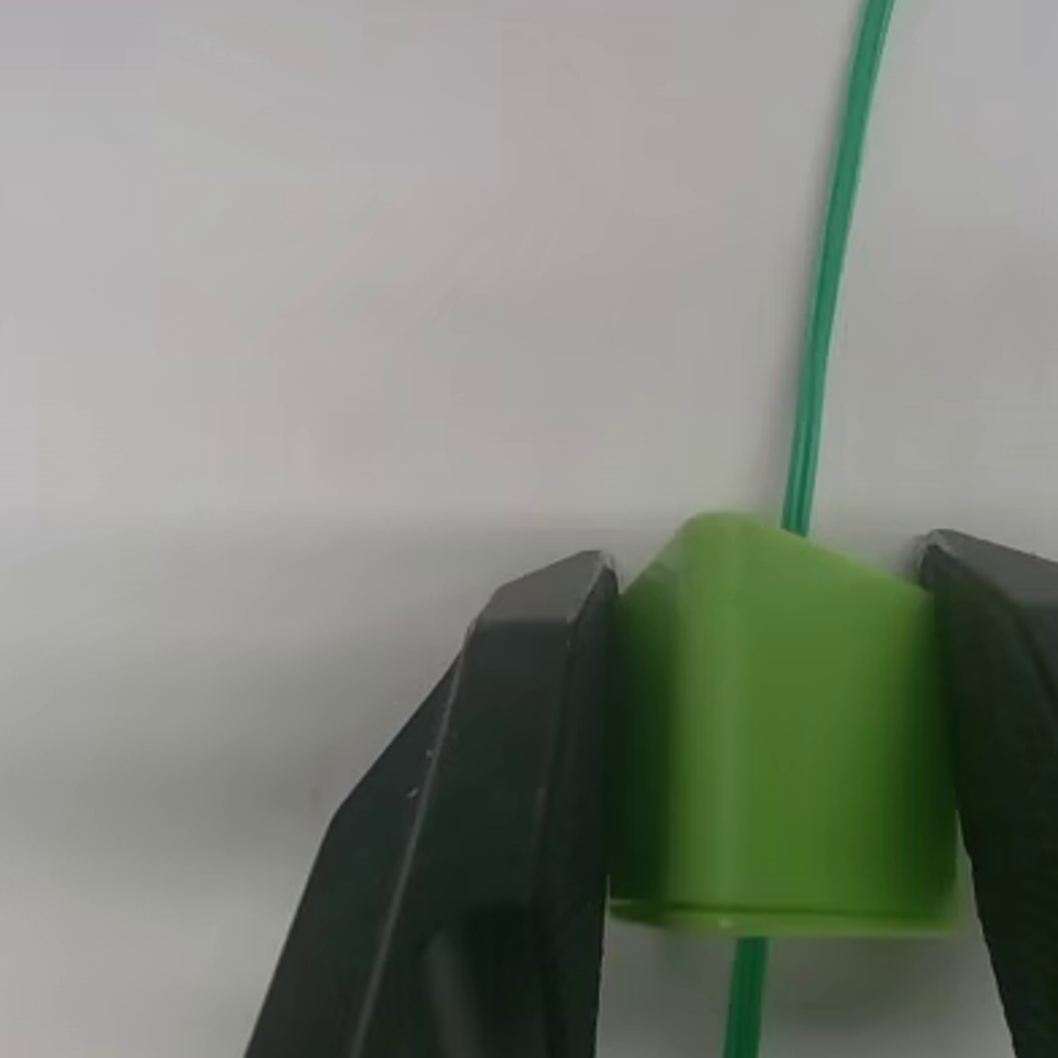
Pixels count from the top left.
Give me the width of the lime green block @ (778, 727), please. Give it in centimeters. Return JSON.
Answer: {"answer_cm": 2.6}
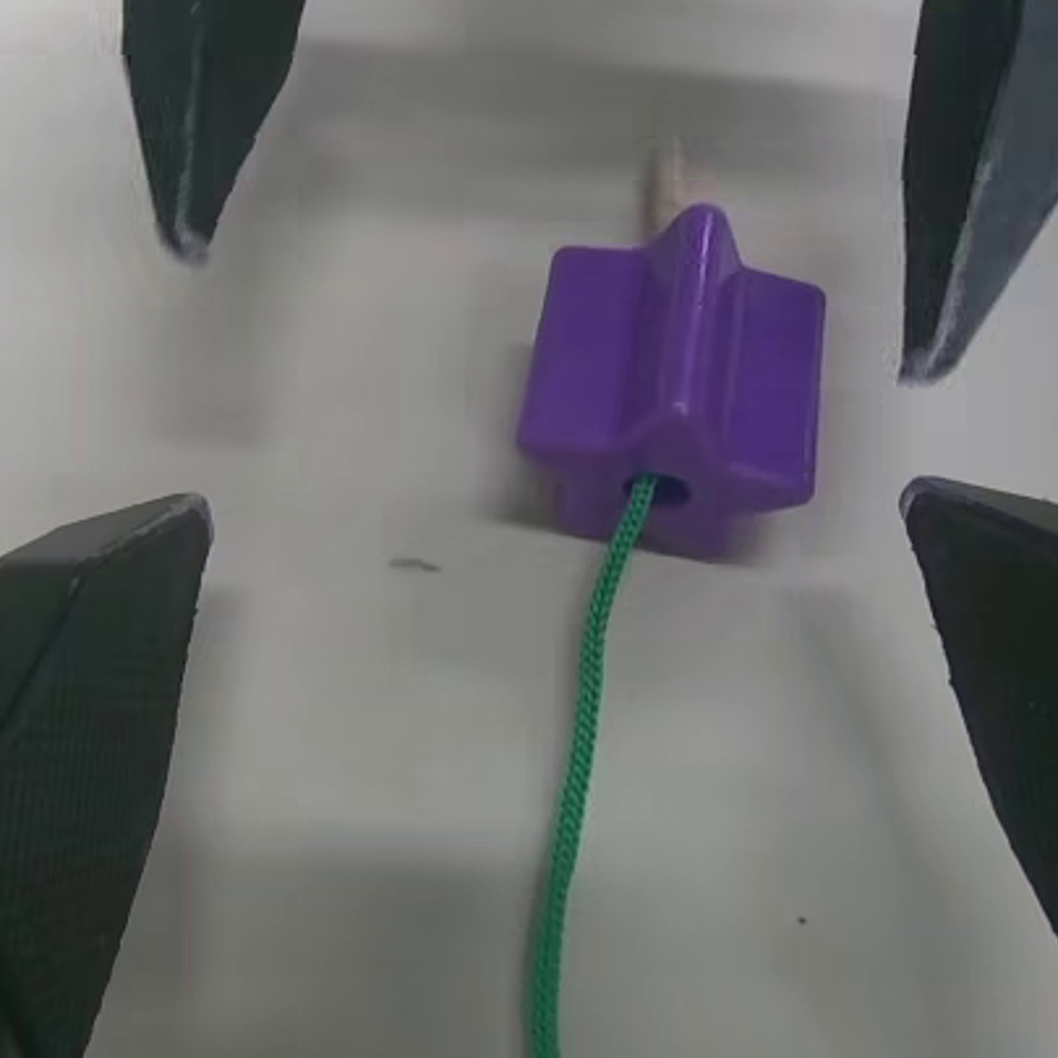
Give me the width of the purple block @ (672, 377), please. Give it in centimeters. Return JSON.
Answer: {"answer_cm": 3.2}
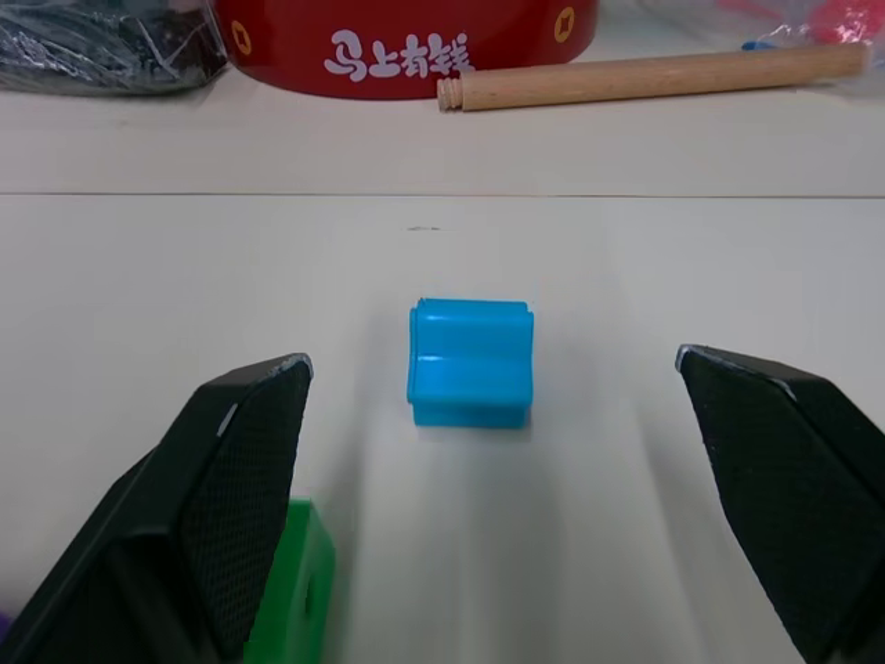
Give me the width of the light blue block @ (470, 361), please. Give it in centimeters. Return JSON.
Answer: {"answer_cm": 2.9}
